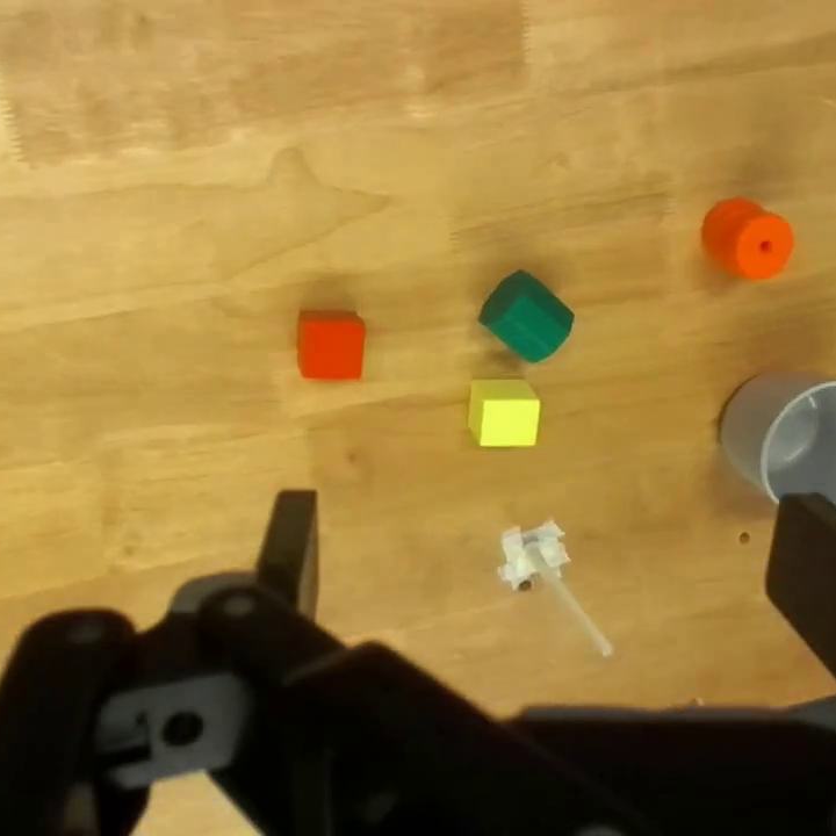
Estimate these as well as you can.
<question>Measured side to side, is the green block @ [526, 315] larger than 9.7 cm?</question>
<answer>no</answer>
<question>In the real world, how wide is the red block @ [330, 329]?</question>
<answer>3.5 cm</answer>
<question>Could a parallel gripper set to 9 cm close around the yellow block @ [505, 402]?</question>
<answer>yes</answer>
<question>I want to know how far the cup @ [784, 408] is from the camera.</question>
<answer>49.7 cm</answer>
